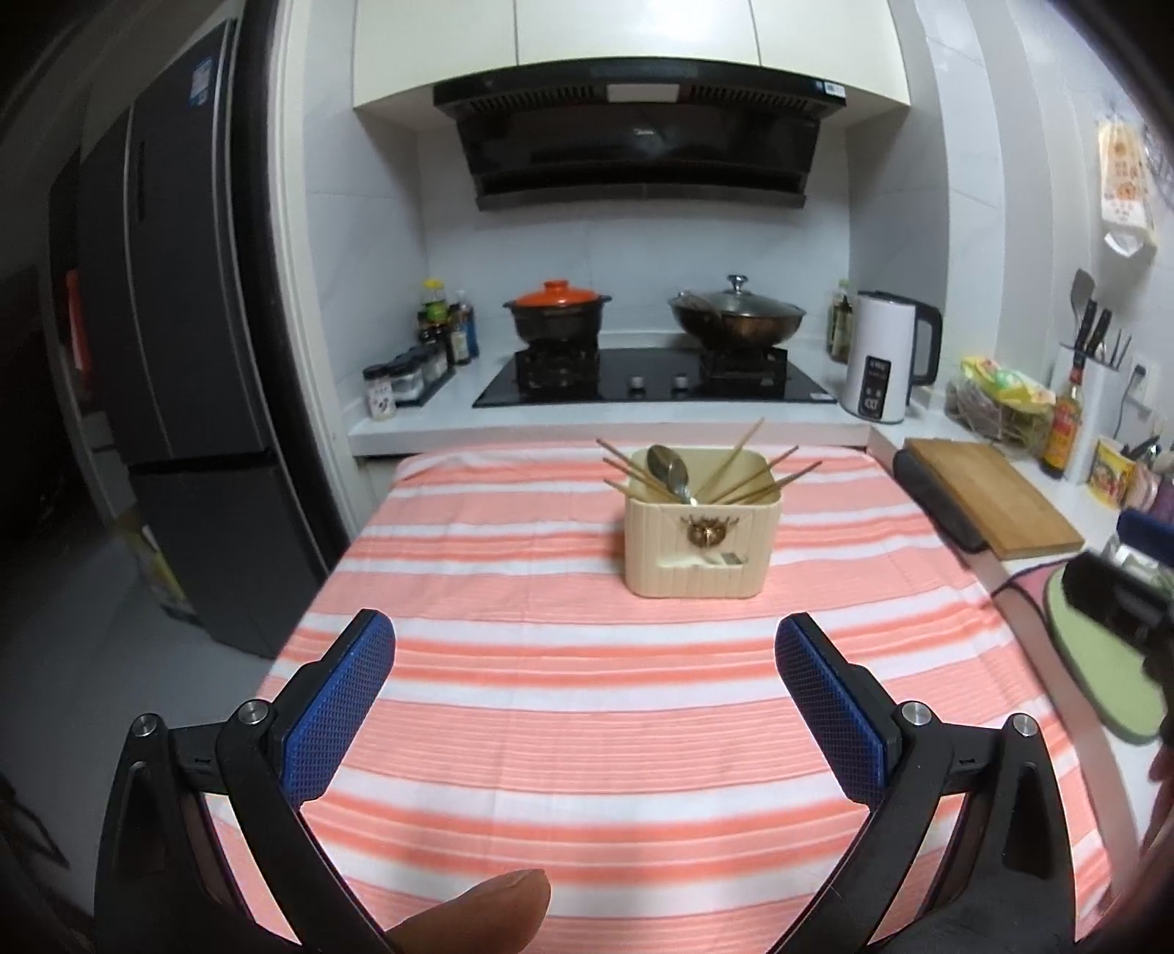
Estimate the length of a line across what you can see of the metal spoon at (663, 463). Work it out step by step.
True size ≈ 6.6 cm
Edge pixels: (648, 448), (688, 487)
Size in the image = √((688 - 648)² + (487 - 448)²) = 56 px
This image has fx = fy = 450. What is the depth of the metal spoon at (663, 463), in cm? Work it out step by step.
Distance = focal length × true size / size in the image = 450 × 6.6 / 56 = 53.0 cm
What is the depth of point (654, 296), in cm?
121.3
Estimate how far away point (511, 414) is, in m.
0.846
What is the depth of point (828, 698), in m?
0.078
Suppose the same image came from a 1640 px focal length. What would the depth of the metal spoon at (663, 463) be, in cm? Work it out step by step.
Distance = focal length × true size / size in the image = 1640 × 6.6 / 56 = 193.3 cm
